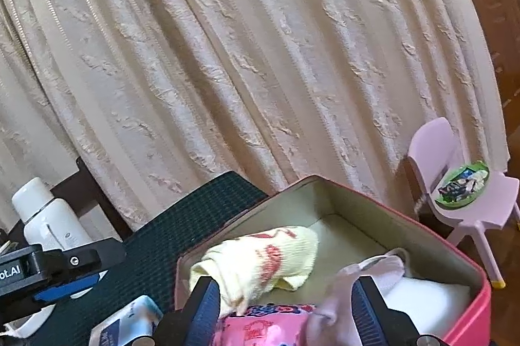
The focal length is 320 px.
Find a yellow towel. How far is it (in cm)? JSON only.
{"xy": [247, 266], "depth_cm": 21.6}
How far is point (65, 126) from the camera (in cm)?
58.3
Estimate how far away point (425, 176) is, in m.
0.91
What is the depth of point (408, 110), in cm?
99.1
